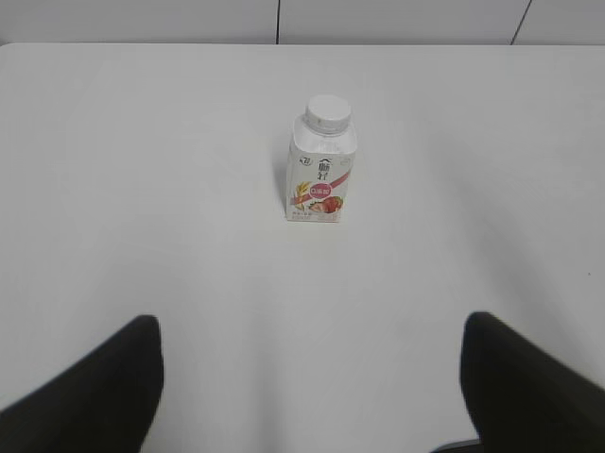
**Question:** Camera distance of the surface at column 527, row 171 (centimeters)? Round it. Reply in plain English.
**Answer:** The surface at column 527, row 171 sits 55 cm from the camera.

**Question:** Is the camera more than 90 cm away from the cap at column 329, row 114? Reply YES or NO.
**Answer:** NO

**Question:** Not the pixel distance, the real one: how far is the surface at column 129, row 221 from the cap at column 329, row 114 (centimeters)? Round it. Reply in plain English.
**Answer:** The surface at column 129, row 221 and the cap at column 329, row 114 are 22 cm apart.

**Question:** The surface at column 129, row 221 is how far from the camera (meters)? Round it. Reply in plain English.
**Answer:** The z-distance from the camera to the surface at column 129, row 221 is 0.45 m.

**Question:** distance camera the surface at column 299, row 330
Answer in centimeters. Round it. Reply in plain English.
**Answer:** Relative to the camera, the surface at column 299, row 330 sits at a depth of 39 cm.

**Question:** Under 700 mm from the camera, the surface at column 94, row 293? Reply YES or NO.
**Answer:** YES

